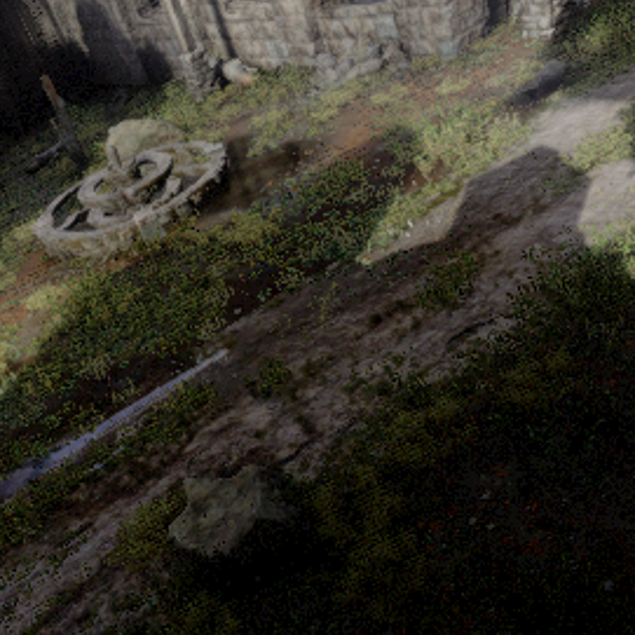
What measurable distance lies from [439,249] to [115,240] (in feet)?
21.4

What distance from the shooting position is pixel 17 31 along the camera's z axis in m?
30.9

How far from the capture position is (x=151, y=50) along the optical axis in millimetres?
27966

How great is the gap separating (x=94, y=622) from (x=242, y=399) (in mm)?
3321

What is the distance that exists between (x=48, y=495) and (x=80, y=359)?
3.26 metres

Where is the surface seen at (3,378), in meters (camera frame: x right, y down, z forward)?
(-4.95, 1.01, 11.82)

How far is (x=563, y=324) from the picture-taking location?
8757 mm

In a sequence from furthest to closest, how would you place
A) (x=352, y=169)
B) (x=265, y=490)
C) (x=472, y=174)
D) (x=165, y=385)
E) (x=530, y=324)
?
(x=352, y=169) → (x=472, y=174) → (x=165, y=385) → (x=530, y=324) → (x=265, y=490)

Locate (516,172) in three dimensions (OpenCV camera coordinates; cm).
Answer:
(303, -211, 1193)

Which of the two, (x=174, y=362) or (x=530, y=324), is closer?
(x=530, y=324)

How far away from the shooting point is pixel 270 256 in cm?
1254

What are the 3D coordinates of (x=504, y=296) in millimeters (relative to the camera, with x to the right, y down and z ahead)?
(2339, -207, 9512)

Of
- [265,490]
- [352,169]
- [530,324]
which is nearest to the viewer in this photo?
[265,490]

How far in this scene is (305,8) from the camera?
2026 cm

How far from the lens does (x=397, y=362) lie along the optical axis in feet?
29.3

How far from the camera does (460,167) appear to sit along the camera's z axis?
12.8 metres

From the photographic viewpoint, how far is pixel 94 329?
12.3m

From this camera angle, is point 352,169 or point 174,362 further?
point 352,169

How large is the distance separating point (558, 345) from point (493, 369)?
29.2 inches

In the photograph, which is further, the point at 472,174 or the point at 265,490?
the point at 472,174

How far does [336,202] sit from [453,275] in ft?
12.2

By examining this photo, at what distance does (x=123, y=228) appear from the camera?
47.0ft

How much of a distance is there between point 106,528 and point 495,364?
4.79m
